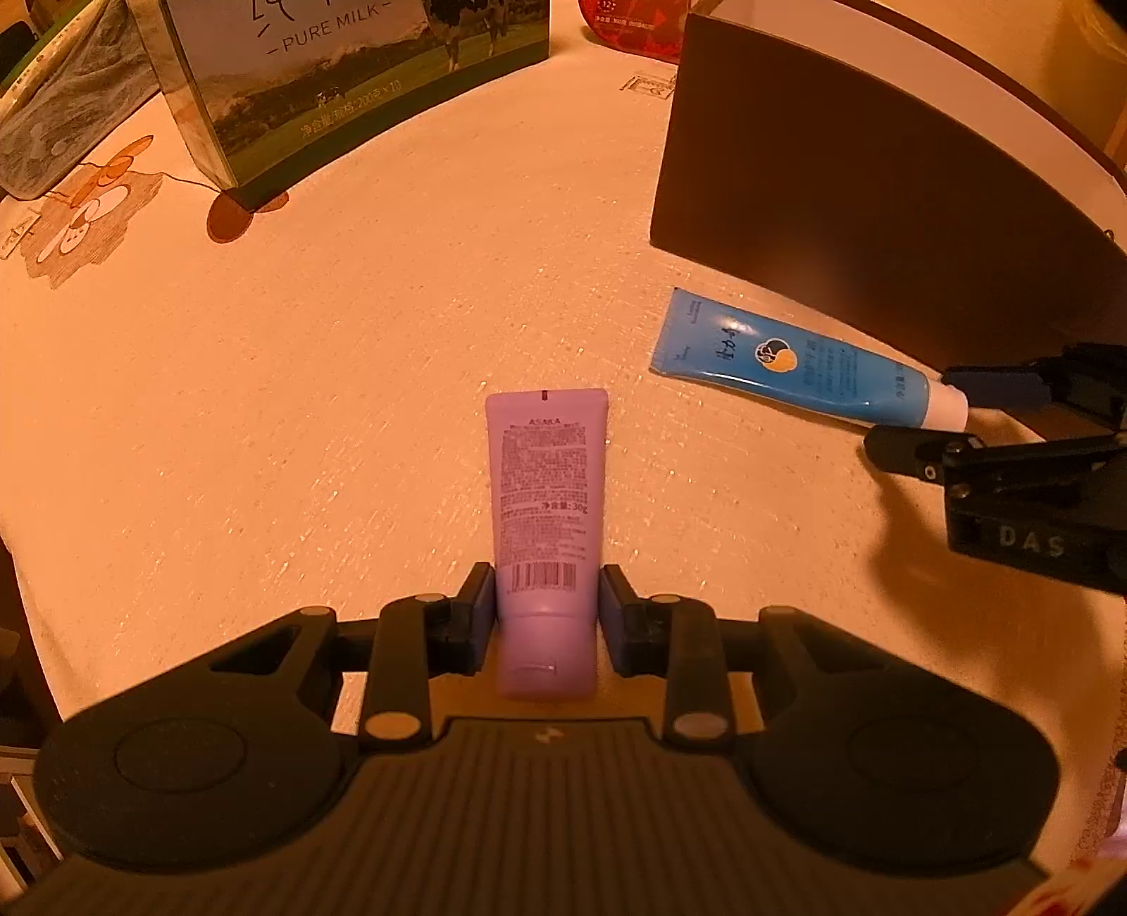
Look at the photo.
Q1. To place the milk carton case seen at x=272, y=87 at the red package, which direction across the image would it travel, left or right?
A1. right

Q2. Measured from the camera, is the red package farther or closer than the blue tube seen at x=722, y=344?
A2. farther

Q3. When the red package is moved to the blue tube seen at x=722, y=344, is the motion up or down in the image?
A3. down

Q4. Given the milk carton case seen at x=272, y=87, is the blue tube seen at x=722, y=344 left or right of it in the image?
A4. right

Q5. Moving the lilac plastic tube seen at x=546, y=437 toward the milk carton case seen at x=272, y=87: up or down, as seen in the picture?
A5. up

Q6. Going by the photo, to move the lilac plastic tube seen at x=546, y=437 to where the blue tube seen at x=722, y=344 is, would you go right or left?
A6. right

